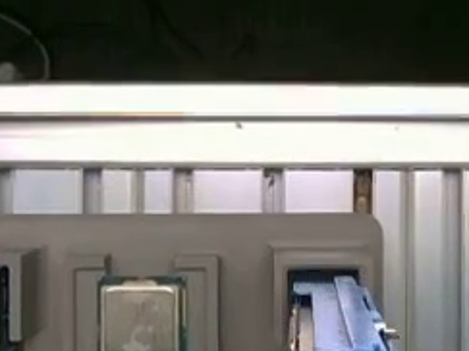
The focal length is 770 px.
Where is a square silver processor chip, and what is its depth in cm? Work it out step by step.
Position in the image: (141, 321)
Edge pixels: (99, 320), (184, 320)
Apparent size = 184 - 99 = 85 px
Real size ≈ 3.5 cm
Distance from the camera = focal length * real size / apparent size = 770 * 3.5 / 85 = 31.7 cm
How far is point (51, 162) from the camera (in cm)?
33.8
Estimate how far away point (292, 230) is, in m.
0.332
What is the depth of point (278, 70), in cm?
117.1
